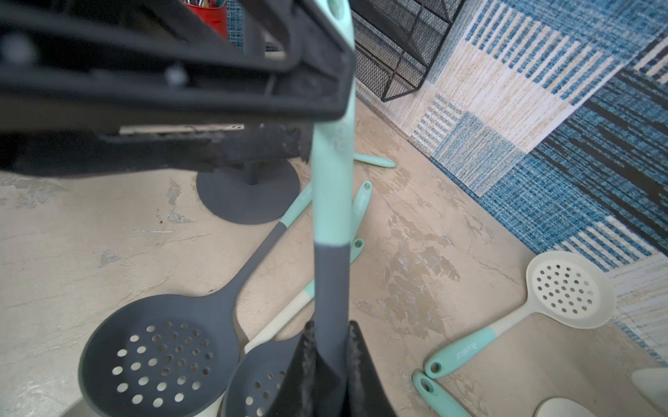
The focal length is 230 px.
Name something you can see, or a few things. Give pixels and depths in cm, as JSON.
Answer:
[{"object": "loose cream skimmer", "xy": [570, 288], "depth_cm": 35.5}, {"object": "loose grey skimmer", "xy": [158, 354], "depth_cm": 18.4}, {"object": "counter", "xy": [90, 235], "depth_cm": 24.7}]

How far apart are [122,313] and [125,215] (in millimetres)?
130

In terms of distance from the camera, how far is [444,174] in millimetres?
494

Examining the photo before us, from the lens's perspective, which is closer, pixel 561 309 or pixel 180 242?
pixel 180 242

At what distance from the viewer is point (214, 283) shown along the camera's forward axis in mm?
253

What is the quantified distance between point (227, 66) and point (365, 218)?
32.6cm

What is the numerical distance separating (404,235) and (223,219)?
0.856 ft

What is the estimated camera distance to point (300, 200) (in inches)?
13.12

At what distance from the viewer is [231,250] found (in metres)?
0.278

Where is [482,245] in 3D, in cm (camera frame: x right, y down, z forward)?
(26.0, 6.2, 40.0)

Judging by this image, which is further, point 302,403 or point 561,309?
point 561,309

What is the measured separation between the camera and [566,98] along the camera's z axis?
0.359 m

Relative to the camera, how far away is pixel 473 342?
28.2 cm

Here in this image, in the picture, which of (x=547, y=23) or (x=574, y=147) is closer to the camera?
(x=547, y=23)

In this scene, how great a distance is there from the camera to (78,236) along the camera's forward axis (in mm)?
243

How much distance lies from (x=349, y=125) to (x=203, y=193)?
295mm

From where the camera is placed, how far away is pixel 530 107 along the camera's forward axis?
393 millimetres

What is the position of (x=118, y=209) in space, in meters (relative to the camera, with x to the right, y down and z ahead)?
(-0.244, 0.003, 0.270)
